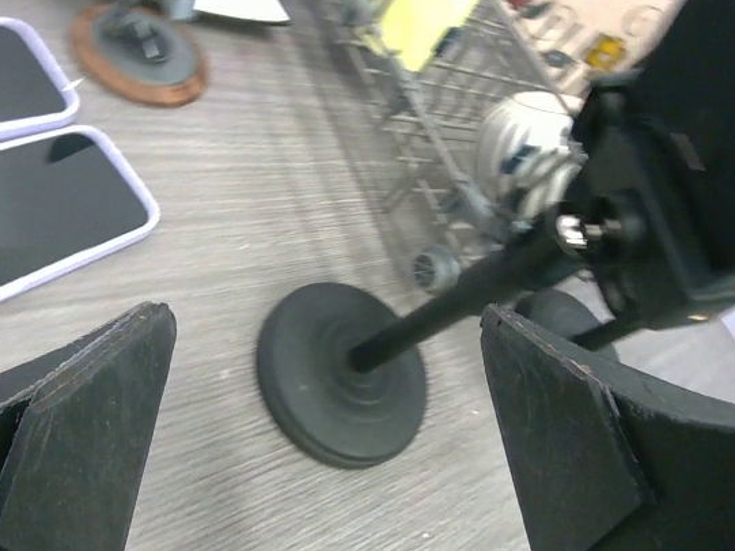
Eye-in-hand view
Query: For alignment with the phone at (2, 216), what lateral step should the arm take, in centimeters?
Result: 15.8 cm to the left
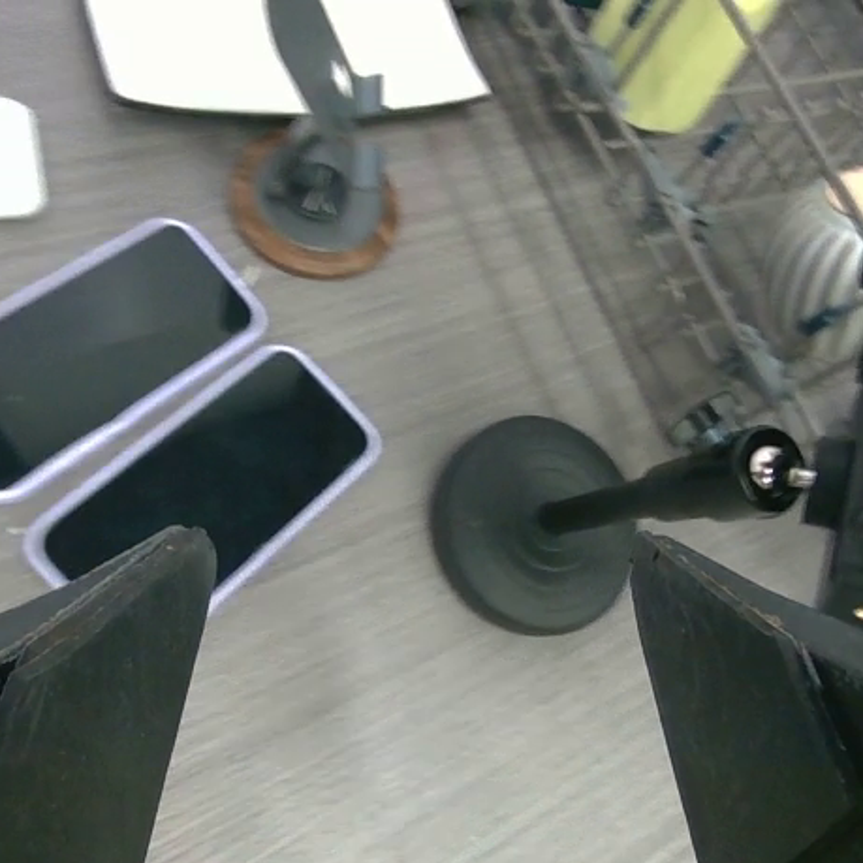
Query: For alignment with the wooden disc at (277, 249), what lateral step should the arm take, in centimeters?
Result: 7.7 cm to the left
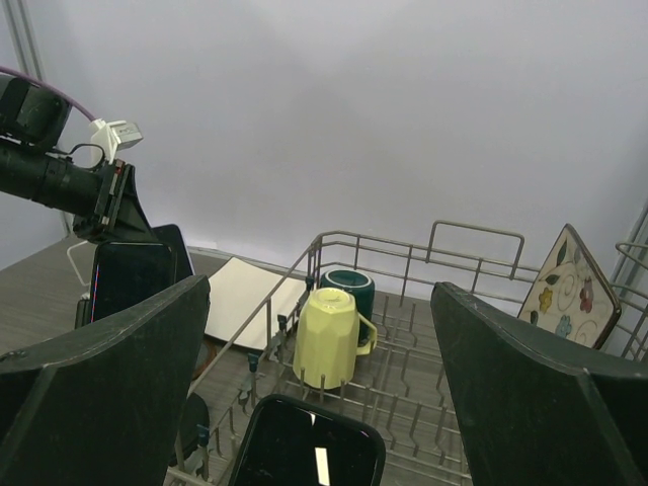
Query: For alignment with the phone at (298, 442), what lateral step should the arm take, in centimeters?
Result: 1.2 cm to the left
